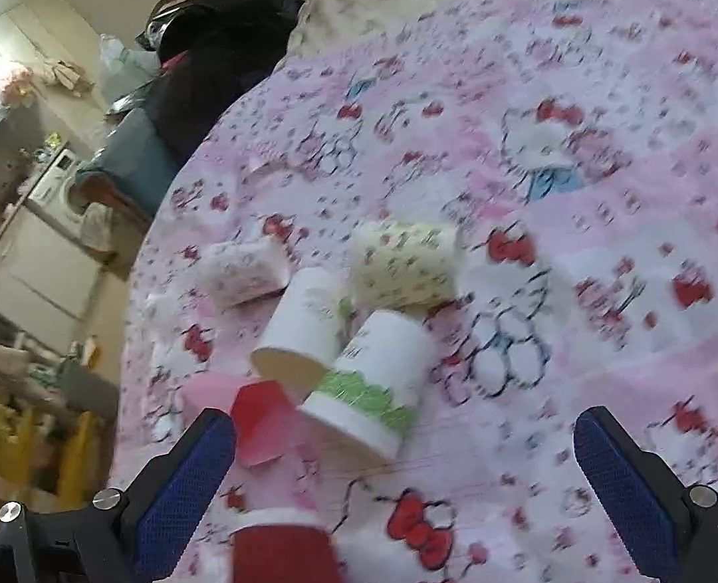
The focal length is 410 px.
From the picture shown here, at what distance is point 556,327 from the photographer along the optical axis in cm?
24.1

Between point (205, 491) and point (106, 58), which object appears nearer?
point (205, 491)

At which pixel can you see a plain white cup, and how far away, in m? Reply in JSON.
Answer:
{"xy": [303, 327], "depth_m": 0.278}

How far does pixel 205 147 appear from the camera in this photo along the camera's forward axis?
0.591 metres

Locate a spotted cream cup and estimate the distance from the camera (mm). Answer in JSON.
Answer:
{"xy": [406, 264], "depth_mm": 269}

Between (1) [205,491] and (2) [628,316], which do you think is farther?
(2) [628,316]

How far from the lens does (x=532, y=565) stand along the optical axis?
16.7 cm

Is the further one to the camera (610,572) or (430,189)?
(430,189)

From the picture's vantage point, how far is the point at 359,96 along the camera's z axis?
0.547m

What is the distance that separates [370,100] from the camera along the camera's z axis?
526 mm

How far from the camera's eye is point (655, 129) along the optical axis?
0.256m

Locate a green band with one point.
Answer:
(366,391)

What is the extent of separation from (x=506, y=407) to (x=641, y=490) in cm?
17.5

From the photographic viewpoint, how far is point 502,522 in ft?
0.636

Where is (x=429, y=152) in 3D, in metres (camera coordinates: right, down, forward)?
(0.071, -0.145, 0.406)

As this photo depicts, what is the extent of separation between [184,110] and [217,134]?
17.0 cm

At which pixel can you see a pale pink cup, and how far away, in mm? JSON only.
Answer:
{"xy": [243, 270], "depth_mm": 372}

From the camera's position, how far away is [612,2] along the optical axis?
1.250 ft

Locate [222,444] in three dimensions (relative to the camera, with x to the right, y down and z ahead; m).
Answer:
(-0.039, 0.042, 0.105)

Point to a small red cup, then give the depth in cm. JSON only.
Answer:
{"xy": [263, 421], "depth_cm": 29.8}

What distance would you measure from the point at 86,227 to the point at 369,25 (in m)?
0.814

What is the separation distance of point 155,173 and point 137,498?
25.82 inches
